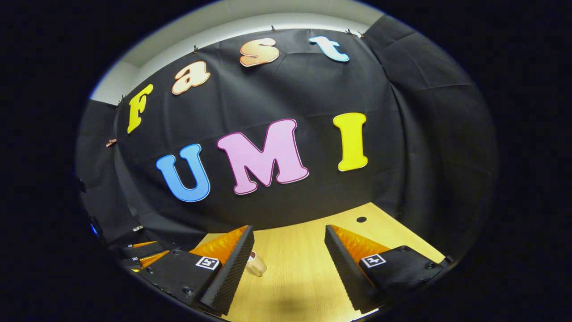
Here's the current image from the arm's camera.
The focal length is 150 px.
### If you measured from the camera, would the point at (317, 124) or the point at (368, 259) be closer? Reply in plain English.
I'd say the point at (368, 259).

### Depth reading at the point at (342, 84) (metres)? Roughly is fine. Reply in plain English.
The depth is 0.54 meters.

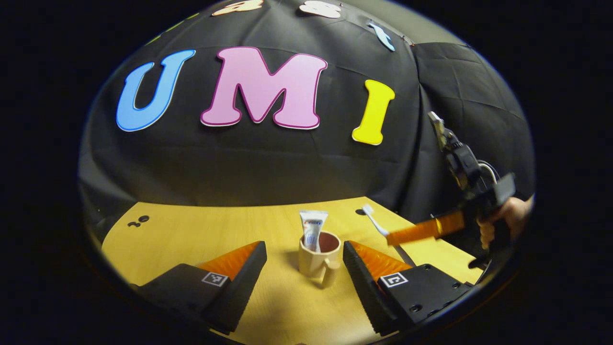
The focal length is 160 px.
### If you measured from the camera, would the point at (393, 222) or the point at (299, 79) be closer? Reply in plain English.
I'd say the point at (299, 79).

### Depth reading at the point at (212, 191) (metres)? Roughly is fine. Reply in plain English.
The depth is 0.46 meters.

